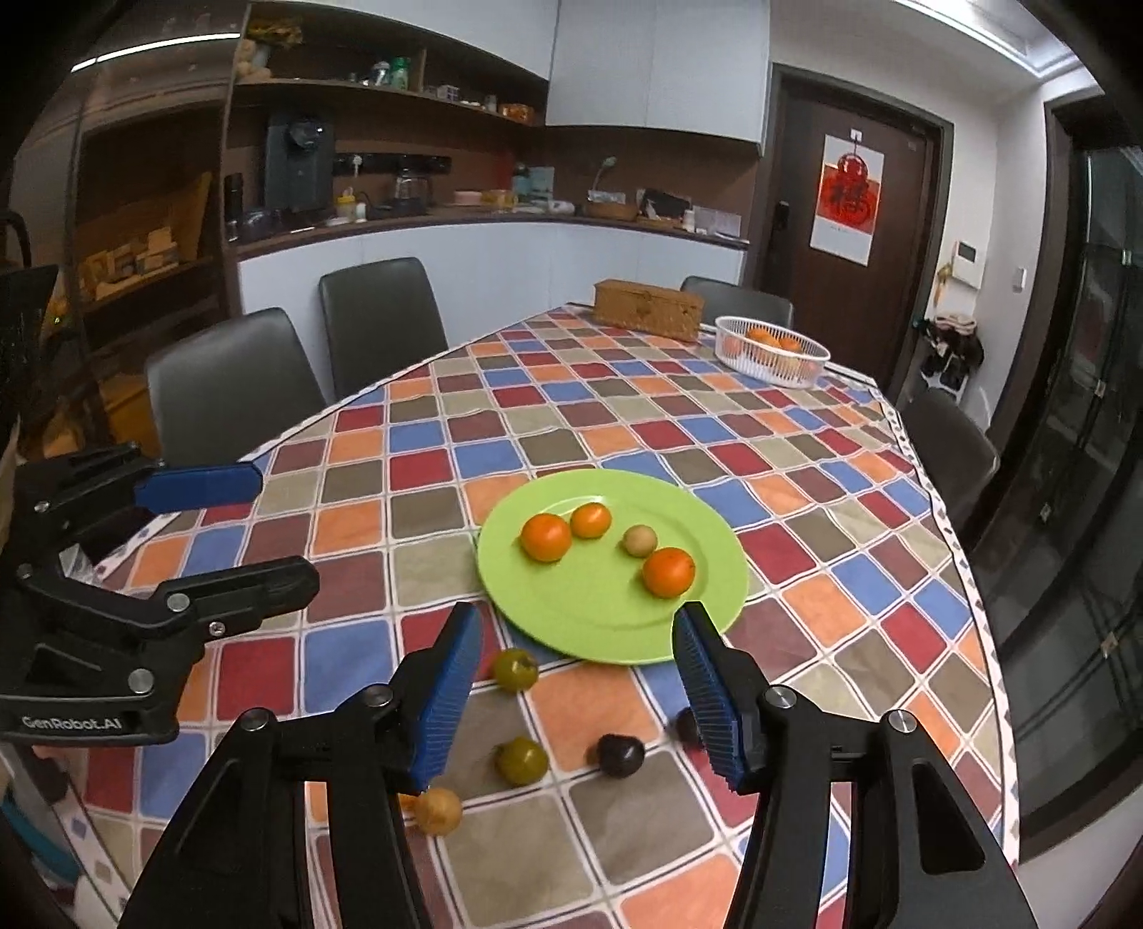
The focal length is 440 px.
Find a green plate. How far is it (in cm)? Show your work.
Location: (589, 604)
Endpoints: (479, 537), (745, 596)
Span in pixels = √((745 − 479)² + (596 − 537)²) = 272 px
True span ≈ 21.3 cm
Depth = focal length × true span / span in pixels = 440 × 21.3 / 272 = 34.5 cm
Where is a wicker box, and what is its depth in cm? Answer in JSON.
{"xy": [625, 304], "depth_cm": 94.8}
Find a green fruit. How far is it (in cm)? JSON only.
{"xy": [521, 762], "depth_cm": 20.0}
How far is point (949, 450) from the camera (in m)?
0.54
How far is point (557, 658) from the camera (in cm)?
28.2
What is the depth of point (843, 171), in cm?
148.3
